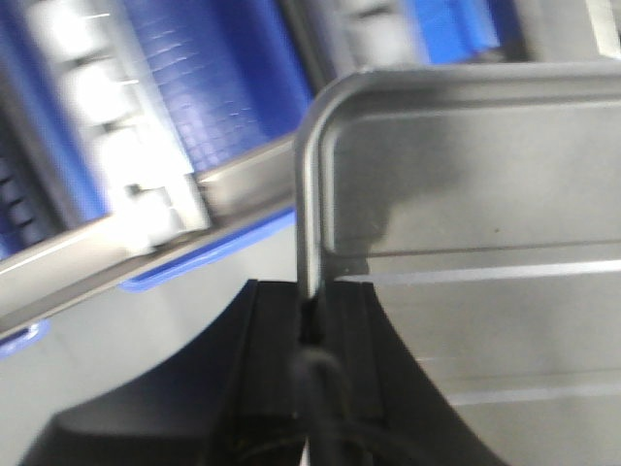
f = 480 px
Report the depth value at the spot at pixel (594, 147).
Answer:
0.124 m
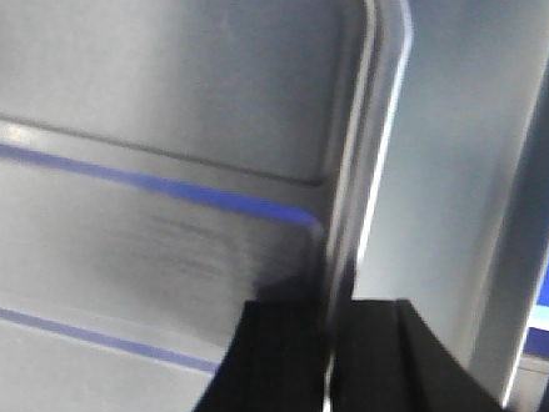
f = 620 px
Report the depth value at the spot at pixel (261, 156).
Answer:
0.108 m
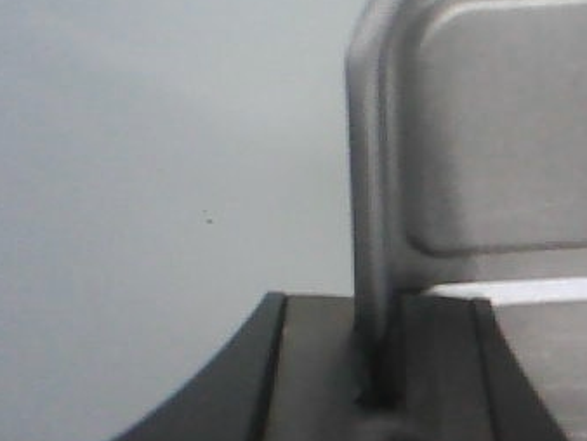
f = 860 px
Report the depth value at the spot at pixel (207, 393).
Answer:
0.094 m
